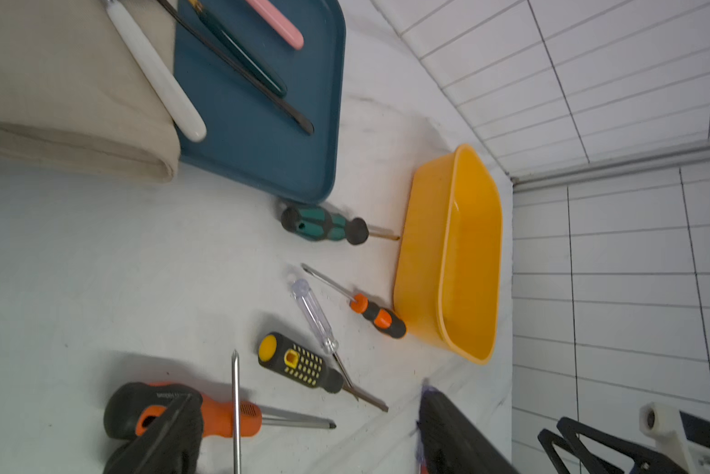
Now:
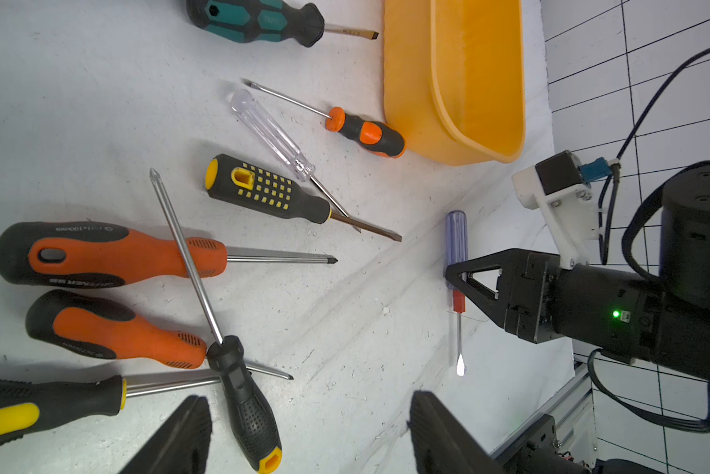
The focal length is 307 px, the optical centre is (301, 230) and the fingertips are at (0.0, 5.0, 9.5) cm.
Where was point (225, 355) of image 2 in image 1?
out of view
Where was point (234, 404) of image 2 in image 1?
out of view
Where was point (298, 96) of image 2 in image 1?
[336, 279]
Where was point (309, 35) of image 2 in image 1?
[357, 239]
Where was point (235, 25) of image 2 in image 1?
[312, 235]
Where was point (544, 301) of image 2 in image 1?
out of view
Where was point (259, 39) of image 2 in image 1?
[323, 241]
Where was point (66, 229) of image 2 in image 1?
[163, 395]
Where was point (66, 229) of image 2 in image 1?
[163, 396]
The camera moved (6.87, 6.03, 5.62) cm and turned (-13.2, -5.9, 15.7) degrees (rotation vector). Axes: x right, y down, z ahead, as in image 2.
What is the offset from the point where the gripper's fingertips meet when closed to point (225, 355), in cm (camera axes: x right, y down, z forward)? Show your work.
Same point in image 1: out of view, so can't triangulate
Depth by eye ≈ 17.5 cm
Right of the camera ≈ -4.4 cm
Down from the camera ≈ 6.6 cm
From the fingertips = (right, down, depth) - fingertips = (-4.4, 6.6, 17.5) - (0.0, 5.0, 9.5) = (-4.4, 1.6, 8.0) cm
Between the fingers? no
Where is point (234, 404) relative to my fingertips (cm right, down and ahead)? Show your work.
Same point in image 1: out of view, so can't triangulate
Depth by eye ≈ 18.2 cm
Right of the camera ≈ -4.0 cm
Down from the camera ≈ 9.6 cm
From the fingertips = (right, down, depth) - fingertips = (-4.0, 9.6, 18.2) - (0.0, 5.0, 9.5) = (-4.0, 4.6, 8.7) cm
Between the fingers? no
